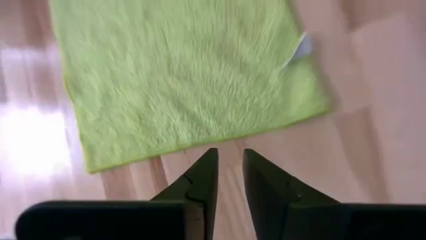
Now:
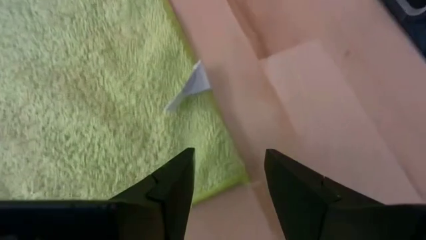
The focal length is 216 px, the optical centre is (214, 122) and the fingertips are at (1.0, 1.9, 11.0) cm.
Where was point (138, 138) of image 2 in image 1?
[261, 83]
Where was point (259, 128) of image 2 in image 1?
[342, 78]
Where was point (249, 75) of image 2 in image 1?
[340, 42]
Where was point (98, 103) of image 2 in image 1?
[235, 61]
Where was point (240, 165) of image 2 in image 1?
[326, 101]
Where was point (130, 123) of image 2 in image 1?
[255, 74]
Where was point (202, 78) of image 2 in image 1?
[306, 44]
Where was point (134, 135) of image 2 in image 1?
[258, 81]
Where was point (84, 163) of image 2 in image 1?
[227, 96]
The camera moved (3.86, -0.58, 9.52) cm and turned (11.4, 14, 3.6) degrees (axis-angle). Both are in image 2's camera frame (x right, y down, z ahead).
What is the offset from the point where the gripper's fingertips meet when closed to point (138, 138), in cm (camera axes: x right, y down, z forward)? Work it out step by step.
Same point in image 1: (261, 83)
Lens distortion: small
With the camera's turn undone = (261, 83) rotated by (-11.4, -14, -3.6) degrees = (206, 126)
Shift in x = 206 − 138 = 68 px
Pixels from centre = 206 − 214 = -8 px
Depth = (focal length × move right − pixels from centre × move ahead) / shift = (216 × 3.86 − (-8) × 9.52) / 68 = (833.76 − (-76.16)) / 68 = 909.92 / 68 = 13.4 cm
Right of the camera = (x − centre x) × depth / focal length = (138 − 214) × 13.4 / 216 = -4.7 cm
Down from the camera = (y − centre y) × depth / focal length = (138 − 122) × 13.4 / 216 = 1.0 cm
From the fingertips = (right, down, depth) − fingertips = (-4.7, 1.0, 13.4) − (1.0, 1.9, 11.0) = (-5.7, -0.9, 2.4) cm
Between the fingers? no
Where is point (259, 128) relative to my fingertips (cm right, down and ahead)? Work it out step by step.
Same point in image 1: (342, 78)
Lens distortion: small, but there's too little parallax to triangulate reliably
Estimated depth ≈ 13.1 cm
Right of the camera = (x − centre x) × depth / focal length = (259 − 214) × 13.1 / 216 = 2.7 cm
Down from the camera = (y − centre y) × depth / focal length = (128 − 122) × 13.1 / 216 = 0.4 cm
From the fingertips = (right, down, depth) − fingertips = (2.7, 0.4, 13.1) − (1.0, 1.9, 11.0) = (1.7, -1.5, 2.1) cm
Between the fingers? no
